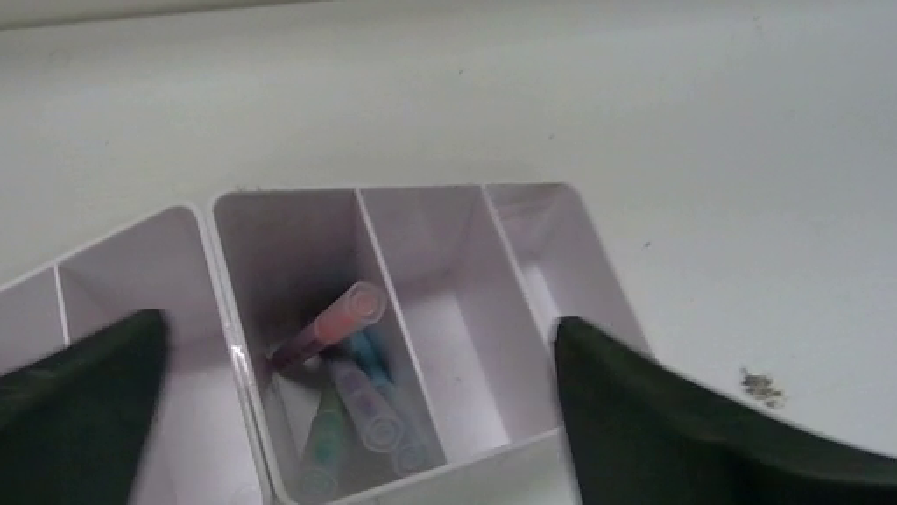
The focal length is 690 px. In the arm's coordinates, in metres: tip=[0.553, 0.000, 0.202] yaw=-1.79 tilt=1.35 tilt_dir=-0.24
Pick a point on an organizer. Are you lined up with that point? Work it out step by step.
Organizer: at (477, 265)
Spot straight below the gripper: (342, 420)
Offset right in the picture ≈ 0.054 m
Offset up in the picture ≈ 0.067 m
Picture right, in the arm's axes = (cos(yaw), sin(yaw)) = (cos(-1.79), sin(-1.79)) = (-0.217, -0.976)
Picture up, in the arm's axes = (-sin(yaw), cos(yaw)) = (0.976, -0.217)
Move = offset right * picture right + offset up * picture up = 0.054 * (-0.217, -0.976) + 0.067 * (0.976, -0.217) = (0.054, -0.067) m
New position = tip + move = (0.553, 0.000) + (0.054, -0.067) = (0.607, -0.067) m
Length of the move = sqrt(0.054^2 + (-0.067)^2) = 0.086 m
Lined up (within 0.02 m)? 0.086 >= 0.02, so no
